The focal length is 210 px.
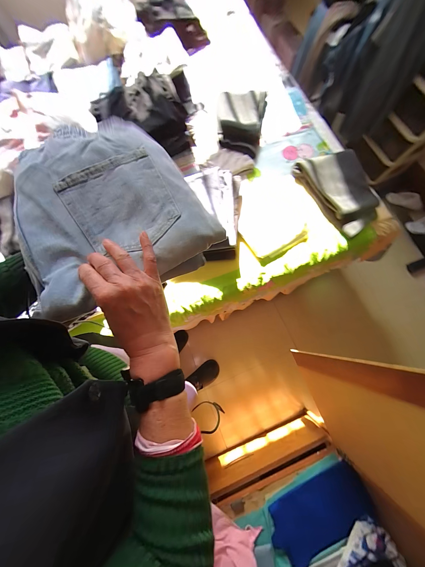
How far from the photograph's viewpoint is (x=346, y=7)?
1.019 meters

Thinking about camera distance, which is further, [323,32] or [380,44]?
[323,32]

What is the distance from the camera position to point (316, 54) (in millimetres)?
1276

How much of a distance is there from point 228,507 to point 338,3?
227.0 cm

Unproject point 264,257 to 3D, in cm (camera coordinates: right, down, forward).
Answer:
(21.2, -10.7, 86.2)

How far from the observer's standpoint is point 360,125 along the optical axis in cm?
131.7

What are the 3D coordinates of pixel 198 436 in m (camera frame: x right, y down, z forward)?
(-0.016, 0.178, 0.243)

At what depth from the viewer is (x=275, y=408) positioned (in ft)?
4.584

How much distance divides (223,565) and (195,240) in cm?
109.1

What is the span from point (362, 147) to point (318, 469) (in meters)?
1.837

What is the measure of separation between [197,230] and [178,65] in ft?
3.863

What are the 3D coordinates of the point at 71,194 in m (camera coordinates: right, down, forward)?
(-0.207, -0.130, 0.313)

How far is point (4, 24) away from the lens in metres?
1.303

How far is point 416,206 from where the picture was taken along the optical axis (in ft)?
4.868

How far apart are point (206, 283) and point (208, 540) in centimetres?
69.6

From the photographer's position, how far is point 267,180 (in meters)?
0.987

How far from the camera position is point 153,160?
1.108 feet

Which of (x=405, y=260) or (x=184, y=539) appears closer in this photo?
(x=184, y=539)

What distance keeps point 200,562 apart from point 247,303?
0.953m

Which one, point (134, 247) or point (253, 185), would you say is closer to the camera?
point (134, 247)

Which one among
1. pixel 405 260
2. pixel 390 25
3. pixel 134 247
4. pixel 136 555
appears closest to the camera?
pixel 136 555

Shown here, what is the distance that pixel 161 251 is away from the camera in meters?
0.289

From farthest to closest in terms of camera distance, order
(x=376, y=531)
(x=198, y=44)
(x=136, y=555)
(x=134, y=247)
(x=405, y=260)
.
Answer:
(x=405, y=260) > (x=198, y=44) > (x=376, y=531) > (x=134, y=247) > (x=136, y=555)
